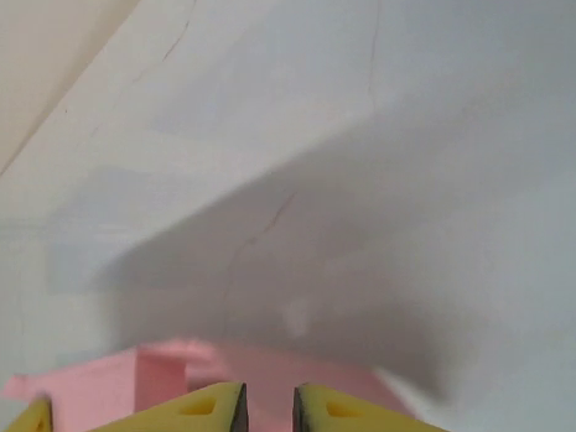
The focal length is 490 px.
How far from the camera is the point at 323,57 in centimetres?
25.7

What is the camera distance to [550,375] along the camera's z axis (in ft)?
0.579

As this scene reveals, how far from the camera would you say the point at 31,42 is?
1.413 feet

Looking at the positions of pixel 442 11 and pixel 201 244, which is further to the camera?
pixel 201 244

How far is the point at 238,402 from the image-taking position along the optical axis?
0.082 m

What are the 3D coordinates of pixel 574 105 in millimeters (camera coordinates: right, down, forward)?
(100, -39, 176)

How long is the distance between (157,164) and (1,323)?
46.1 cm

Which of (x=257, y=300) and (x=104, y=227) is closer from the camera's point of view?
(x=257, y=300)

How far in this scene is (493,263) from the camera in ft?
0.632

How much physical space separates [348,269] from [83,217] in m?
0.321

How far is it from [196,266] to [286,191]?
0.098 meters

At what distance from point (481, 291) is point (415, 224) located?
40 mm

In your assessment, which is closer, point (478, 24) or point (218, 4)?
point (478, 24)

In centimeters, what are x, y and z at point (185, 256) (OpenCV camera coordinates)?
(-7.3, 2.9, 34.1)

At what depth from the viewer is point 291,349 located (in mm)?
266

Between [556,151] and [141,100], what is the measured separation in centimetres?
30.9

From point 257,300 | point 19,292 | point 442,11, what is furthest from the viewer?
point 19,292

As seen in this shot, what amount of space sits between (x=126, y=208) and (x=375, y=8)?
26.1 cm

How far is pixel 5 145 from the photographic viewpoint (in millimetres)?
593

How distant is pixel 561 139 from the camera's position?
0.178 meters

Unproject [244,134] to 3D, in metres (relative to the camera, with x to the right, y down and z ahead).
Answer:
(-0.027, -0.050, 0.300)

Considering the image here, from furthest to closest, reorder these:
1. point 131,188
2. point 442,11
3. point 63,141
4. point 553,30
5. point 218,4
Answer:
point 63,141
point 131,188
point 218,4
point 442,11
point 553,30

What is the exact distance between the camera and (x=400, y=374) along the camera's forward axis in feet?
0.718
